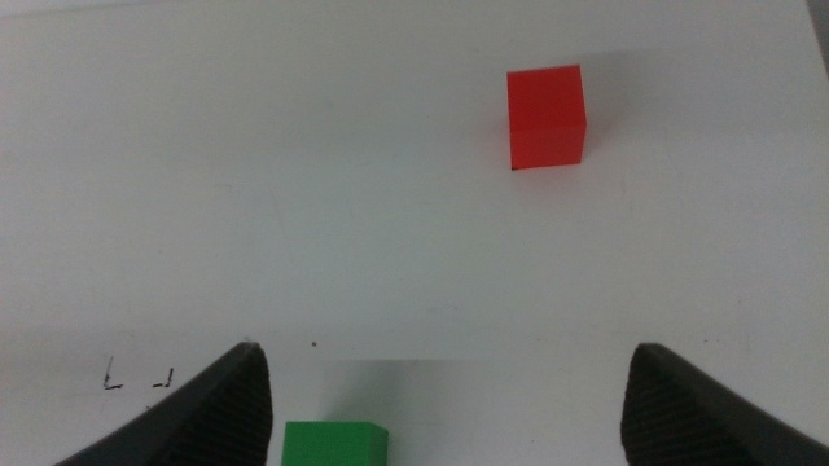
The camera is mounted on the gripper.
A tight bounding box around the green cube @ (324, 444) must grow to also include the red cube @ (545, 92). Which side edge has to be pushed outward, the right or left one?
right
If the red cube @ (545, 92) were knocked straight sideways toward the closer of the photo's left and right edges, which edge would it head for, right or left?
right
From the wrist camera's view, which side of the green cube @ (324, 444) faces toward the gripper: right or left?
right
